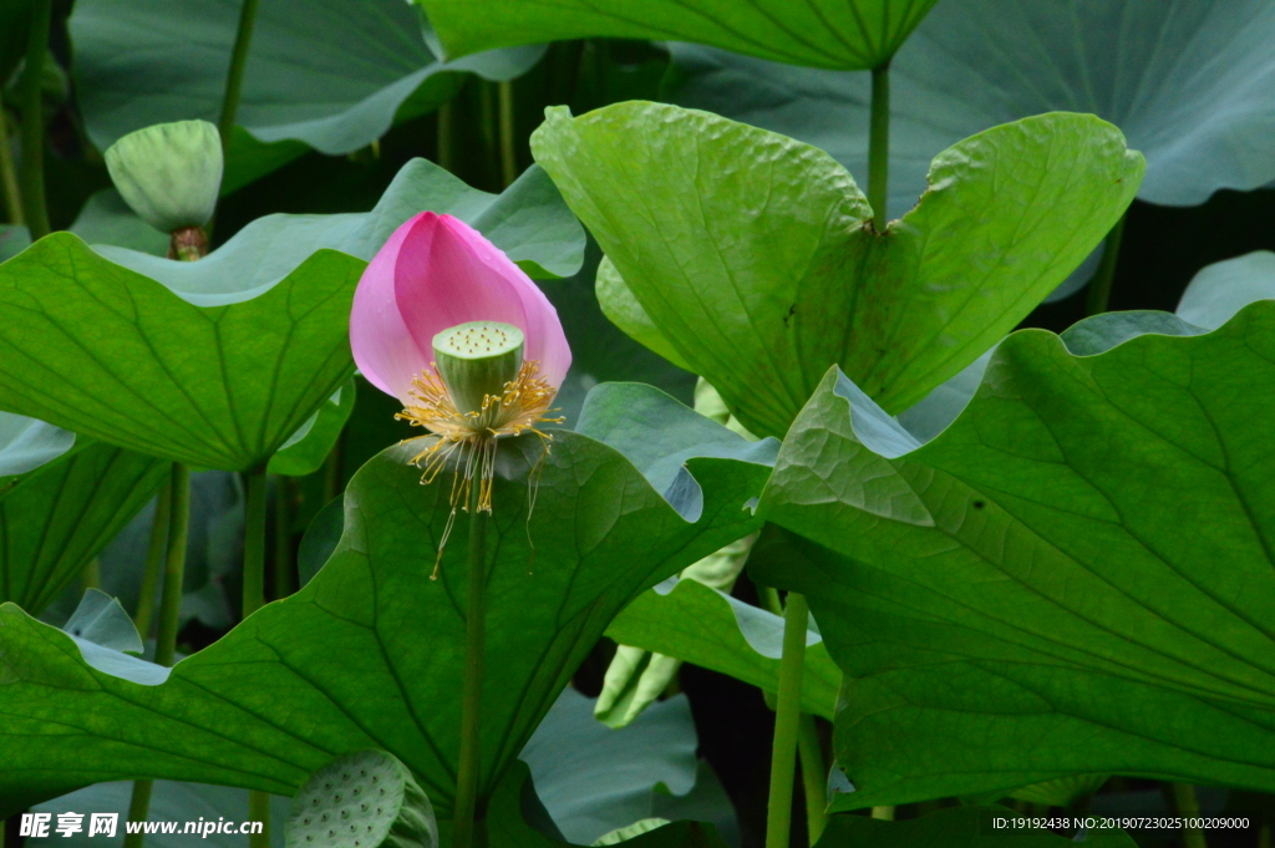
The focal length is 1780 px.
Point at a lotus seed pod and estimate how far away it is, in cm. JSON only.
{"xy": [168, 173], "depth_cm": 104.5}
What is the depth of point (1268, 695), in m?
0.84
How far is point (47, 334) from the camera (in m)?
0.89
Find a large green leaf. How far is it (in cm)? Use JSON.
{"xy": [817, 252], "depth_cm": 86.3}
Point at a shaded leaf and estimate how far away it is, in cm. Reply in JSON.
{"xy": [725, 639], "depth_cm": 98.1}
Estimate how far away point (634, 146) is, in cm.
85.5
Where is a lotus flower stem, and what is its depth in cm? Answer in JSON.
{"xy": [249, 608], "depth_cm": 98.9}
